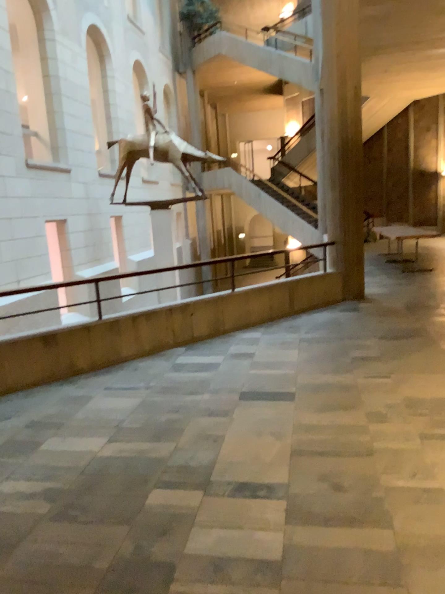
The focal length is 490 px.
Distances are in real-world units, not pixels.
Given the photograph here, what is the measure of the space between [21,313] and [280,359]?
2566 millimetres

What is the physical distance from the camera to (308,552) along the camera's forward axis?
7.18 feet

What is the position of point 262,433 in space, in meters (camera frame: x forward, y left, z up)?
(3.35, -0.27, -0.93)

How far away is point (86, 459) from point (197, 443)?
2.37ft

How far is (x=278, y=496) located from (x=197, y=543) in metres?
0.53

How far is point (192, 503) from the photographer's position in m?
2.59

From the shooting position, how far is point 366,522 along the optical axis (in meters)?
2.36

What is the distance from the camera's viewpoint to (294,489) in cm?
267

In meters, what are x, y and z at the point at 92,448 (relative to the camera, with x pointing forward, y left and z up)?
(3.30, 0.87, -1.01)

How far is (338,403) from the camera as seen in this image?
3752 mm

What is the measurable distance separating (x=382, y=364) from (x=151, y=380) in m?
2.15

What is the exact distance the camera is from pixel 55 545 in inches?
92.6

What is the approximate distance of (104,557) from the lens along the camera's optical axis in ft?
7.35

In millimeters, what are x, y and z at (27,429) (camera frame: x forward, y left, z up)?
(3659, 1447, -985)

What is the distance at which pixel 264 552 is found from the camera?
86.7 inches

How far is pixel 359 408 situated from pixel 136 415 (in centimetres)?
168

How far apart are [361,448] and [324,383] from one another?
1141 millimetres

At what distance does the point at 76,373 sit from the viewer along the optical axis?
4.90m
